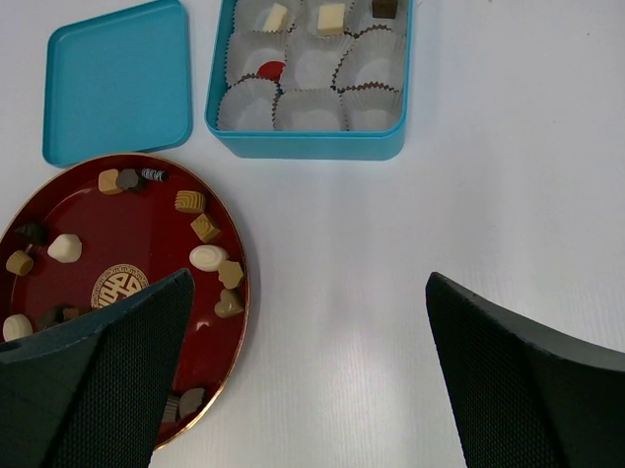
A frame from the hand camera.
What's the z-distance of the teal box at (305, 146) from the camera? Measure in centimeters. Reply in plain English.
The teal box at (305, 146) sits 35.9 cm from the camera.

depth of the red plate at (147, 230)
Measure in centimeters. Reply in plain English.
Seen from the camera, the red plate at (147, 230) lies at a depth of 41.0 cm.

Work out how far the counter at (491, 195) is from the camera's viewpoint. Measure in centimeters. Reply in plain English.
In this image, the depth of the counter at (491, 195) is roughly 35.0 cm.

